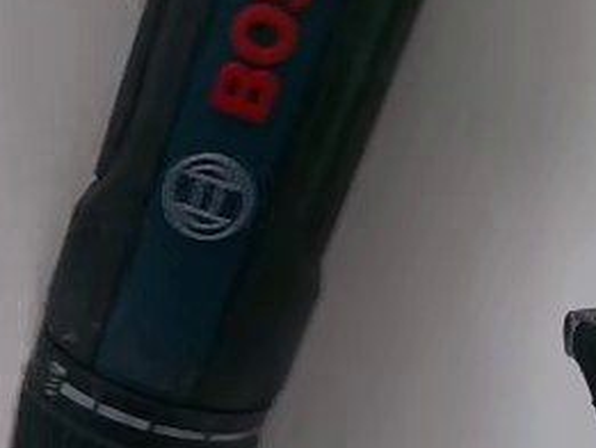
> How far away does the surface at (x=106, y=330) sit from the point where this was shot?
5 inches
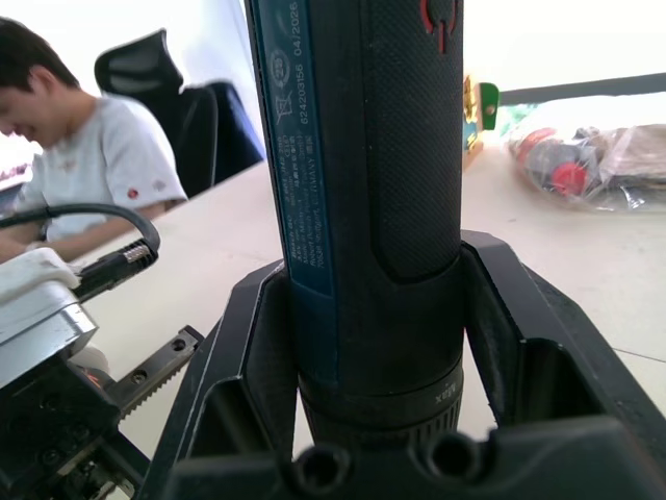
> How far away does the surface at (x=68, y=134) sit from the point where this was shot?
37 inches
